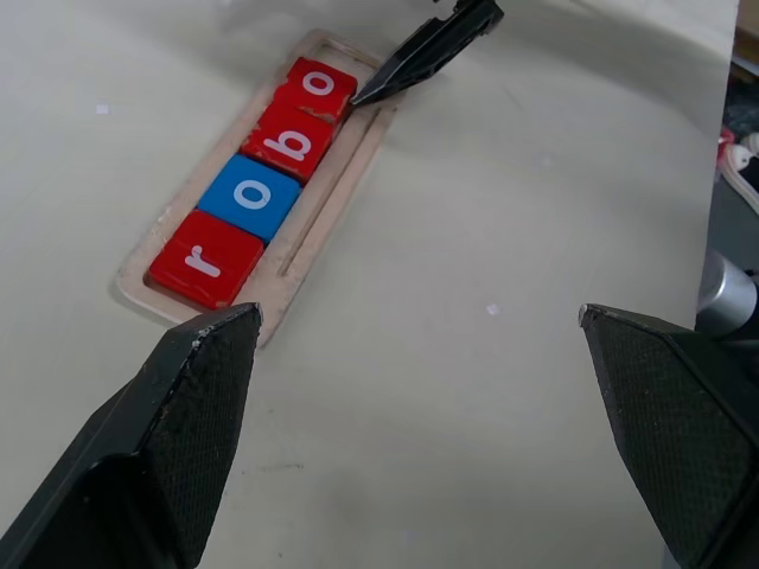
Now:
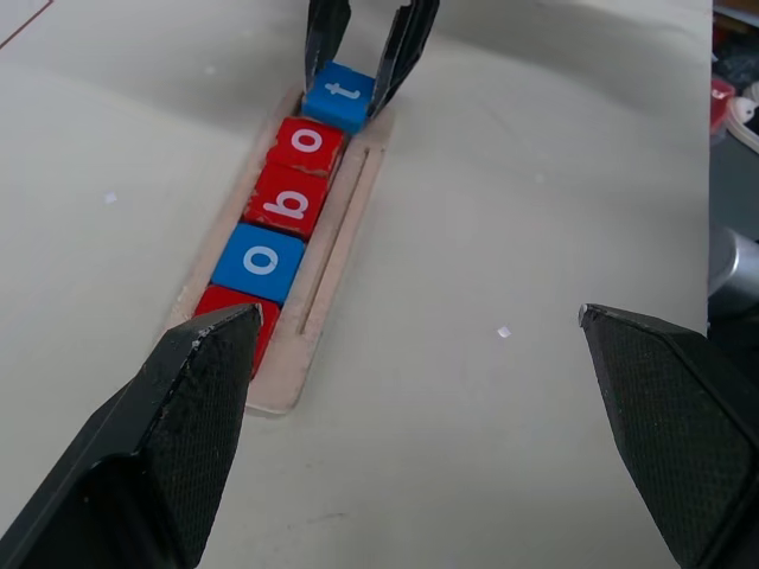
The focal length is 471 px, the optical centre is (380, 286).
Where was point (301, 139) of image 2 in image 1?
[313, 81]
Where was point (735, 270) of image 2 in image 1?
[720, 295]
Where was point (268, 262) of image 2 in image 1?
[260, 198]
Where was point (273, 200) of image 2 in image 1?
[275, 138]
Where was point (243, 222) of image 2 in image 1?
[240, 154]
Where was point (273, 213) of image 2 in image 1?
[273, 150]
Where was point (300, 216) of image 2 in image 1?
[301, 158]
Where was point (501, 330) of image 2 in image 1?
[490, 307]
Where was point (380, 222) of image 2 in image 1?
[381, 179]
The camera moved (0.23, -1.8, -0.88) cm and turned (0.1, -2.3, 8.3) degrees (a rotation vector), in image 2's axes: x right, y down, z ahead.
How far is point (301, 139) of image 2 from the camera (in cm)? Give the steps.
Same point in image 1: (313, 81)
Lens distortion: small
With the camera's turn undone = (313, 81) rotated by (-0.1, 2.3, -8.3) degrees = (304, 94)
Parallax in y = 94 - 139 = -45 px
Pixels from centre = 94 - 286 = -192 px
Depth = (focal length · move down - pixels from centre · move ahead) / parallax = (471 · (-1.8) - (-192) · (-0.88)) / (-45) = (-847.8 - 168.96) / (-45) = -1016.76 / (-45) = 22.6 cm
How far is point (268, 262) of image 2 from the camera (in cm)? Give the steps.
Same point in image 1: (260, 198)
Lens distortion: small
With the camera's turn undone = (260, 198) rotated by (-0.1, 2.3, -8.3) degrees = (269, 216)
Parallax in y = 216 - 262 = -46 px
Pixels from centre = 216 - 286 = -70 px
Depth = (focal length · move down - pixels from centre · move ahead) / parallax = (471 · (-1.8) - (-70) · (-0.88)) / (-46) = (-847.8 - 61.6) / (-46) = -909.4 / (-46) = 19.8 cm
